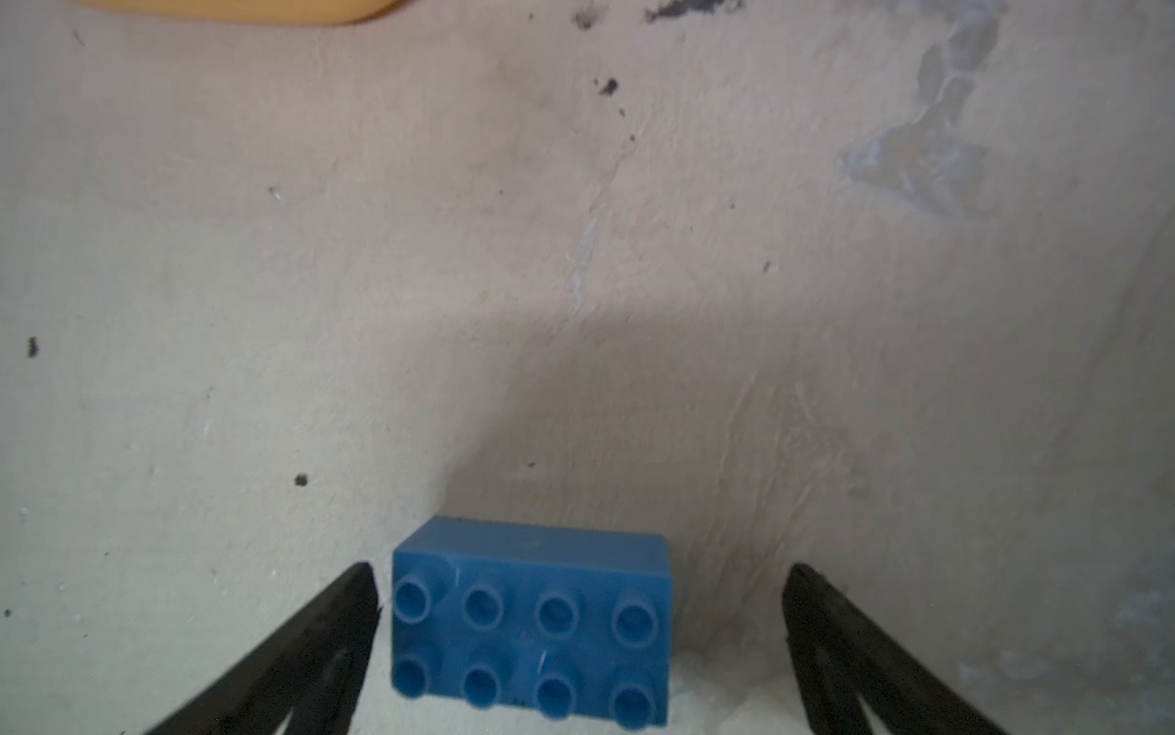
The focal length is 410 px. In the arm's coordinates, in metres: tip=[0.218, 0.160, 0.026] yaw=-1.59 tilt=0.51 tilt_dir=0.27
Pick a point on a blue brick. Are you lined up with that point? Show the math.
Blue brick: at (528, 610)
Spot straight below the gripper: (576, 598)
Error right in the image: about -0.010 m
Error up in the image: about 0.001 m
Image right, in the arm's axes = (cos(yaw), sin(yaw)) = (cos(-1.59), sin(-1.59)) = (-0.019, -1.000)
Image up, in the arm's axes = (-sin(yaw), cos(yaw)) = (1.000, -0.019)
Move = error right * image right + error up * image up = -0.010 * (-0.019, -1.000) + 0.001 * (1.000, -0.019) = (0.001, 0.010) m
Target = tip + move = (0.218, 0.160) + (0.001, 0.010) = (0.219, 0.170) m
Length of the move = sqrt(0.001^2 + 0.010^2) = 0.010 m
Lined up (within 0.02 m)? 0.010 < 0.02, so yes
